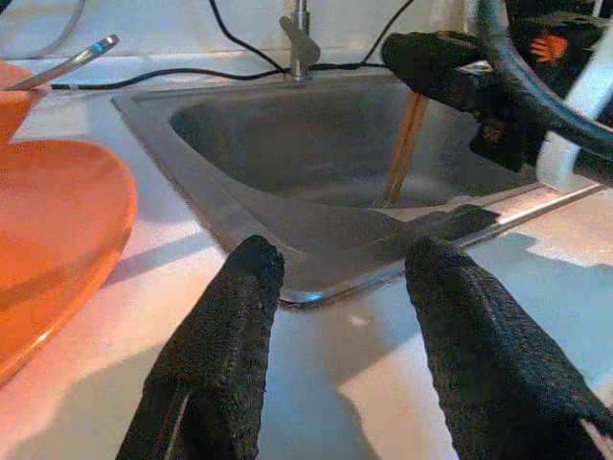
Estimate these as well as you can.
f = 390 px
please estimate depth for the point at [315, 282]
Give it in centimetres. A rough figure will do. 15
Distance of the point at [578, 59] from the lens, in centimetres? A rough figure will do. 13
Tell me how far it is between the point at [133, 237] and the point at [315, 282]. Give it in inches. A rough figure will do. 4
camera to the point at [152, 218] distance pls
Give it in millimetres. 198
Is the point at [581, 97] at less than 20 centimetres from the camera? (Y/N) Y
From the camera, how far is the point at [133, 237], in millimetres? 182
